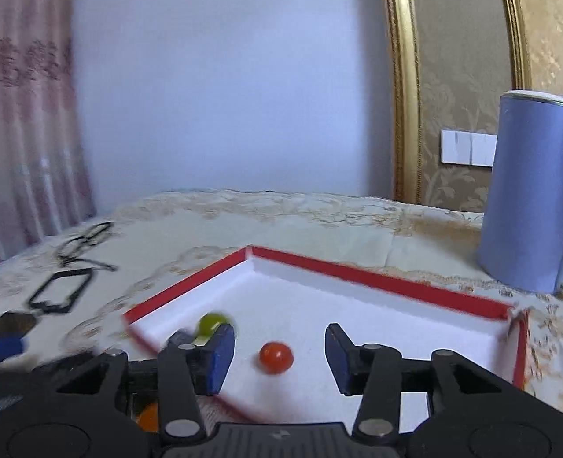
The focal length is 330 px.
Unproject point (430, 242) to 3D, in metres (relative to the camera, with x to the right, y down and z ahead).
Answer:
(0.221, 0.017, 0.454)

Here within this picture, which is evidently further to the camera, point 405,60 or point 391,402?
point 405,60

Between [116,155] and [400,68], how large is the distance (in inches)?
41.76

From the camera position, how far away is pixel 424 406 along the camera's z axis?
0.611 feet

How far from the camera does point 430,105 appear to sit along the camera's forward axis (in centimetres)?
76.7

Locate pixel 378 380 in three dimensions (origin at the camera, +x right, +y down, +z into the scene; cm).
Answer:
(2.4, 3.7, 7.3)

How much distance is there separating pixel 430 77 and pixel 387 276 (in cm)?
68.9

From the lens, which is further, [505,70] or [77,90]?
[77,90]

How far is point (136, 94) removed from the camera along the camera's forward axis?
1071mm

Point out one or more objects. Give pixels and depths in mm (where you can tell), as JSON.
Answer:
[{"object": "red tomato", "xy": [276, 356], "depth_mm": 235}, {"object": "blue kettle", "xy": [543, 192], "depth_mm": 273}, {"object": "green tomato", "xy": [211, 323]}]

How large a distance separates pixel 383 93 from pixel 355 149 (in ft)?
0.639

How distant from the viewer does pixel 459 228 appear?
0.494 metres

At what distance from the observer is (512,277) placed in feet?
1.041

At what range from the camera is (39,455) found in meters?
0.036

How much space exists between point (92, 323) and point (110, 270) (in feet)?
0.471

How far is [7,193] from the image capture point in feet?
2.894

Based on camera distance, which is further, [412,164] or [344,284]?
[412,164]

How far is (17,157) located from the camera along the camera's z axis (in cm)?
93.7
